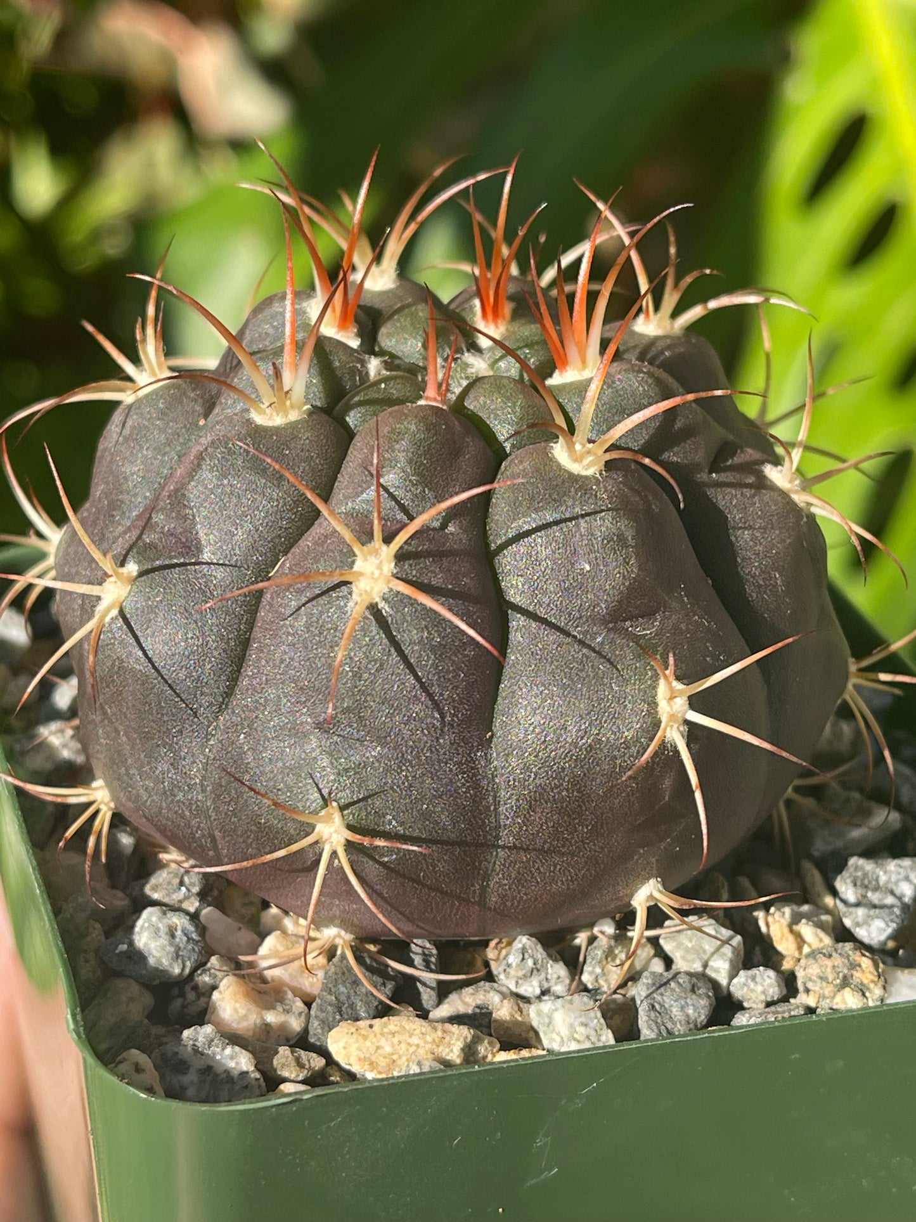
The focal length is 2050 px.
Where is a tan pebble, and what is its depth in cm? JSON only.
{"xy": [406, 1045], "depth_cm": 16.0}
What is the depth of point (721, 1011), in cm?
16.9
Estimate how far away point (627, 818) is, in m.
0.16
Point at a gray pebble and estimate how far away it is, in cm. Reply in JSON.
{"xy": [208, 1068], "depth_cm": 15.9}
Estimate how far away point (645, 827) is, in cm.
16.0
